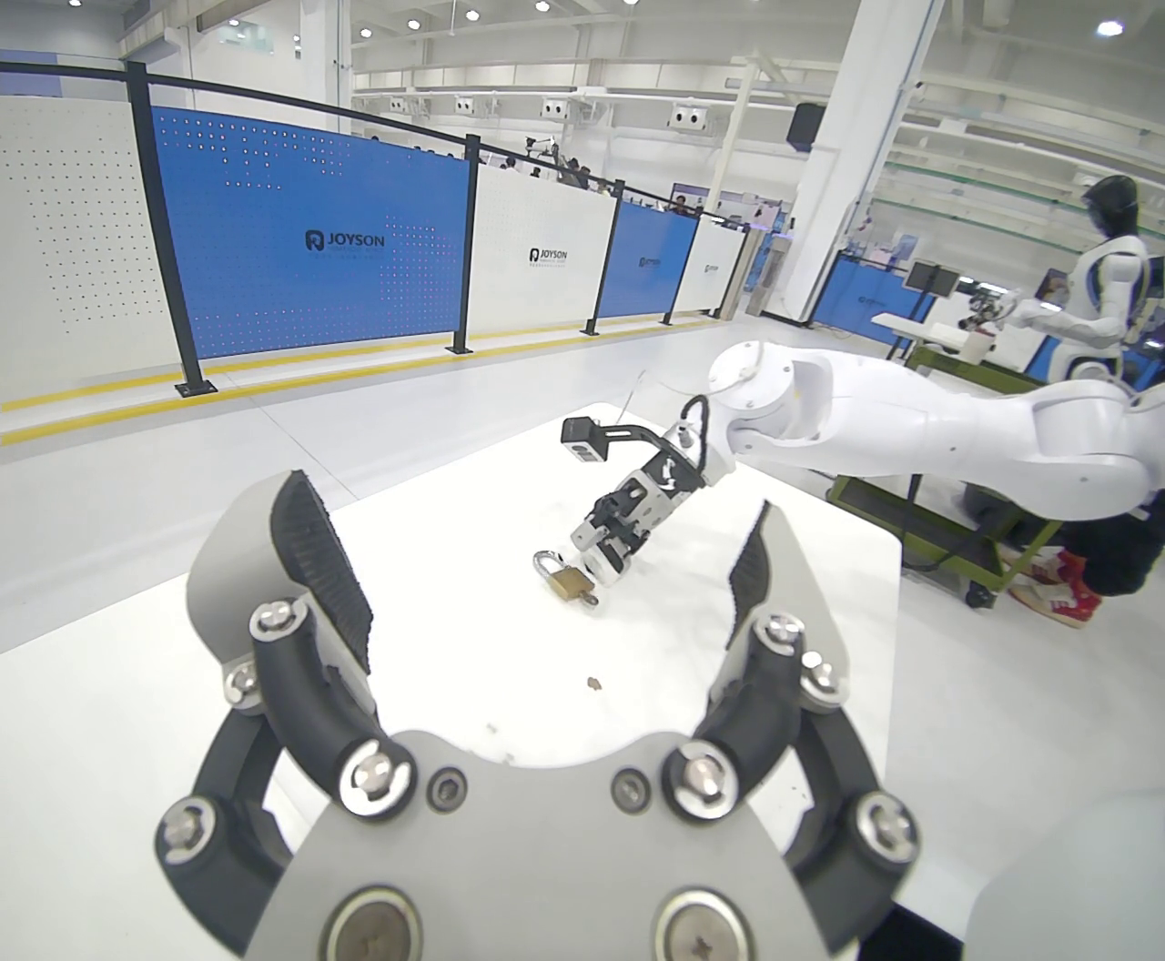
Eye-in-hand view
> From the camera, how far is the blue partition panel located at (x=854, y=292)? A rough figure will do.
Roughly 512 cm
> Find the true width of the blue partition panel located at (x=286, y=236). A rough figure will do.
Roughly 88 cm
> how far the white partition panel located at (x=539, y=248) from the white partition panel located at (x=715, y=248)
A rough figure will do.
Roughly 268 cm
